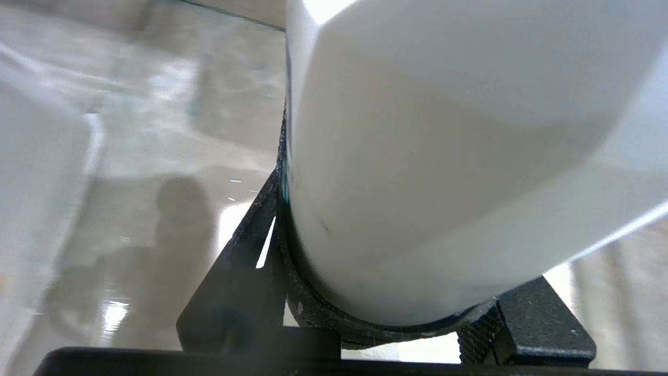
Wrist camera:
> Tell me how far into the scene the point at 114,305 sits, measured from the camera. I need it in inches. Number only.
9.3
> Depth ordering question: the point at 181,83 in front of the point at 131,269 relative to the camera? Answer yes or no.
No.
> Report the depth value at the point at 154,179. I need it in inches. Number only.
10.7
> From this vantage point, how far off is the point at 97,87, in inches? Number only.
11.3
